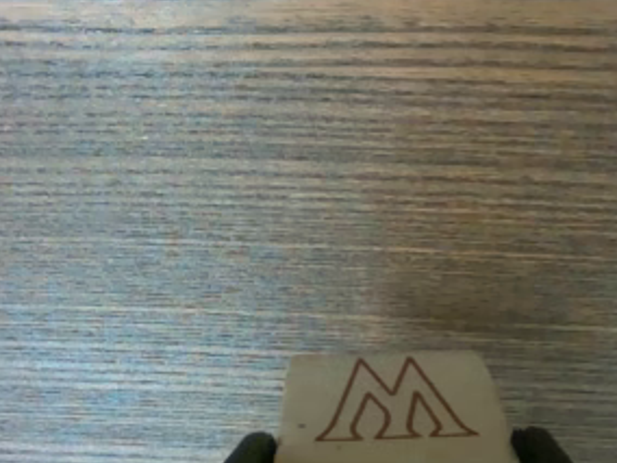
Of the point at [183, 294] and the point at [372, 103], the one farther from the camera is the point at [183, 294].
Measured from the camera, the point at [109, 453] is 16 centimeters away.
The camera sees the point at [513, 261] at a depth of 13 centimeters.
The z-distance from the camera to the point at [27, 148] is 14 centimeters.
